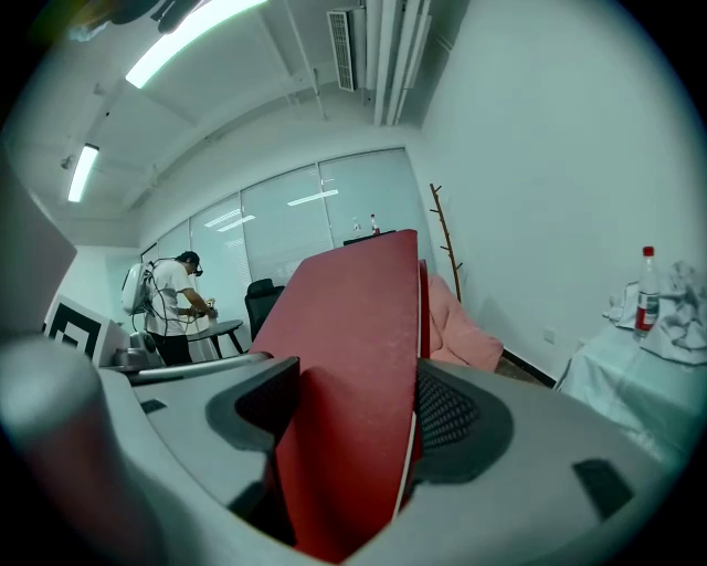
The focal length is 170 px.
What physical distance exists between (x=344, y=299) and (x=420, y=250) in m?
1.802

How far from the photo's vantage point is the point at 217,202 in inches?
70.80

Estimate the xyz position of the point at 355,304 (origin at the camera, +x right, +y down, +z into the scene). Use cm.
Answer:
(0.0, 1.8, 11.5)

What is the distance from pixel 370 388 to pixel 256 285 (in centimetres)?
181.0

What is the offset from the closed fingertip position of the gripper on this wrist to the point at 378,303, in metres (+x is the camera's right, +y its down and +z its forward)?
(0.022, -0.036, 0.003)

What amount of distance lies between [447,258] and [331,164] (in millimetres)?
1693

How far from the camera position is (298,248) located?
1.789m

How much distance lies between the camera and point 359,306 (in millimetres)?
112

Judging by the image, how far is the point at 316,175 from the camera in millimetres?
1732

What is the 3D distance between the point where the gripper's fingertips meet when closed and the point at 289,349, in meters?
0.040

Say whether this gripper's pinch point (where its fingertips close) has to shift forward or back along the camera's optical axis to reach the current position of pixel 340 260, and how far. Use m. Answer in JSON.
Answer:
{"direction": "forward", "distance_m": 0.046}

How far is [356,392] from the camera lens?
0.076 metres

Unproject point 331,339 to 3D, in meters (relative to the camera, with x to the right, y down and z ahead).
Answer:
(-0.015, 0.040, 0.103)

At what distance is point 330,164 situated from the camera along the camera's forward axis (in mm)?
1719

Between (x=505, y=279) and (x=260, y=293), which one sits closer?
(x=505, y=279)

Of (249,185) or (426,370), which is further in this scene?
(249,185)

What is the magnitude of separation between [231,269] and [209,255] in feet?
1.545

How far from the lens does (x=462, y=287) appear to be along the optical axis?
67.17 inches

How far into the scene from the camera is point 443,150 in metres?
1.354

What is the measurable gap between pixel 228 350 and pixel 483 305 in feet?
10.141

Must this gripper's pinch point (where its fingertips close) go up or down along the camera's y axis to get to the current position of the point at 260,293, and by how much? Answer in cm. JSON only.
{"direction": "down", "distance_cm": 10.4}

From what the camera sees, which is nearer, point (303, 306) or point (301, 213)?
point (303, 306)

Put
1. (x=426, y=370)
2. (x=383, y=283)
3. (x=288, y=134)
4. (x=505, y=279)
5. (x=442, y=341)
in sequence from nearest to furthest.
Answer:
1. (x=426, y=370)
2. (x=383, y=283)
3. (x=442, y=341)
4. (x=505, y=279)
5. (x=288, y=134)

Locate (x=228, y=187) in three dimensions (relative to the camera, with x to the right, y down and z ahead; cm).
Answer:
(-173.9, -124.0, 176.9)

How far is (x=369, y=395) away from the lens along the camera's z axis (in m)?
0.073

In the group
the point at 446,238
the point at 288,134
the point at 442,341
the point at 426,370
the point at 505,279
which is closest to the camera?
the point at 426,370

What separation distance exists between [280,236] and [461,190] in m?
1.970
